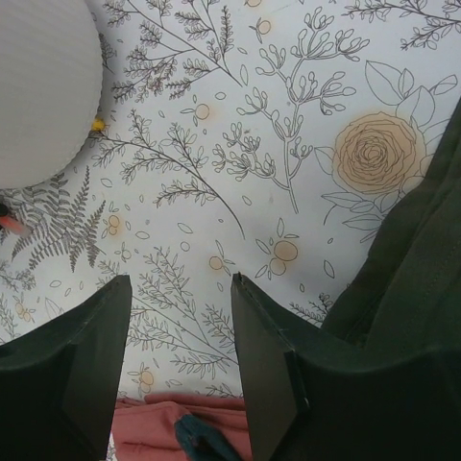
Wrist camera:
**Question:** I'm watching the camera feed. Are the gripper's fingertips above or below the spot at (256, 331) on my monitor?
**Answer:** above

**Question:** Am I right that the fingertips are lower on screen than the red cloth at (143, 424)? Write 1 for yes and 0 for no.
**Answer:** 0

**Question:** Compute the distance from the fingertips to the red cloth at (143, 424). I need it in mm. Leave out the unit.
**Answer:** 134

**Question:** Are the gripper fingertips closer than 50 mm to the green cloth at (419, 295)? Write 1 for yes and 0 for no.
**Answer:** 0

